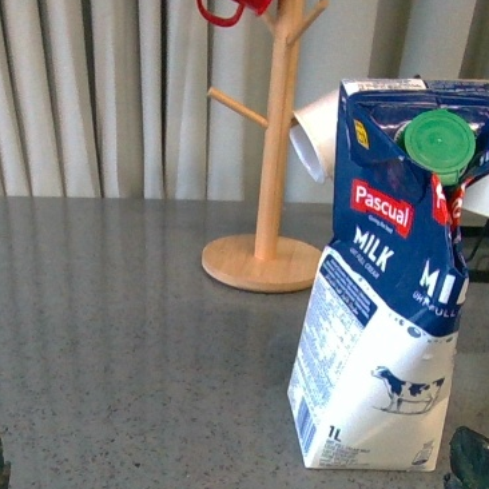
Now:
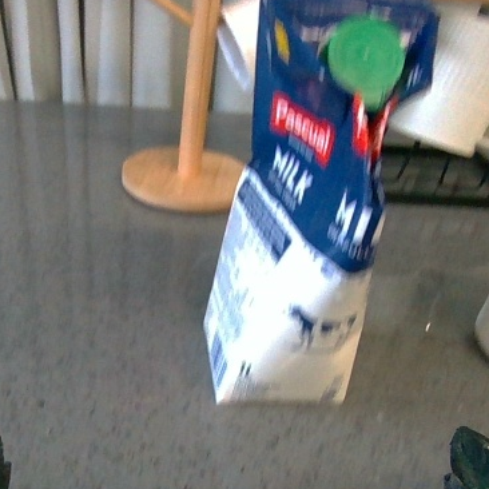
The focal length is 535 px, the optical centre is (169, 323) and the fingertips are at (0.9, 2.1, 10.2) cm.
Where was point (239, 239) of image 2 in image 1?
[324, 310]
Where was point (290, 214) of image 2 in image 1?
[374, 284]
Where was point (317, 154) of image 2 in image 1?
[397, 229]
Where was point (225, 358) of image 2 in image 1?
[313, 422]
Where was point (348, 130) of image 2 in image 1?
[427, 205]
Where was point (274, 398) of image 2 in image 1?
[363, 465]
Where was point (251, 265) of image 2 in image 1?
[337, 332]
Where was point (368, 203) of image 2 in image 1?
[451, 268]
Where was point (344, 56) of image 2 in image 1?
[419, 143]
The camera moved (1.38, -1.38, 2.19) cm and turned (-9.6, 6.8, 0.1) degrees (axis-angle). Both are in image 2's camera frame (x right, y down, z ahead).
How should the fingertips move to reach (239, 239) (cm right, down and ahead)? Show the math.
Same point in image 1: (324, 310)
Lens distortion: small
Corrected for the turn = (324, 310) rotated by (9.6, -6.8, -0.1) degrees = (259, 220)
Parallax in x = 259 - 239 = 20 px
Pixels from centre = 259 - 169 = 90 px
Depth = (focal length × move right - pixels from centre × move ahead) / parallax = (535 × 1.38 - 90 × 2.19) / 20 = (738.3 - 197.1) / 20 = 541.2 / 20 = 27.1 cm
Right of the camera = (x - centre x) × depth / focal length = (239 - 169) × 27.1 / 535 = 3.5 cm
Down from the camera = (y - centre y) × depth / focal length = (239 - 323) × 27.1 / 535 = -4.3 cm
From the fingertips = (right, down, depth) - fingertips = (3.5, -4.3, 27.1) - (0.9, 2.1, 10.2) = (2.6, -6.4, 16.9) cm
Between the fingers? no
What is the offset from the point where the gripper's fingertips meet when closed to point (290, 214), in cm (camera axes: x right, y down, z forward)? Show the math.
Same point in image 1: (374, 284)
Lens distortion: small
Corrected for the turn = (374, 284) rotated by (9.6, -6.8, -0.1) degrees = (308, 195)
Parallax in y = 195 - 214 = -19 px
Pixels from centre = 195 - 323 = -128 px
Depth = (focal length × move down - pixels from centre × move ahead) / parallax = (535 × (-1.38) - (-128) × 2.19) / (-19) = (-738.3 - (-280.32)) / (-19) = -457.98 / (-19) = 24.1 cm
Right of the camera = (x - centre x) × depth / focal length = (290 - 169) × 24.1 / 535 = 5.5 cm
Down from the camera = (y - centre y) × depth / focal length = (214 - 323) × 24.1 / 535 = -4.9 cm
From the fingertips = (right, down, depth) - fingertips = (5.5, -4.9, 24.1) - (0.9, 2.1, 10.2) = (4.6, -7.0, 13.9) cm
Between the fingers? no
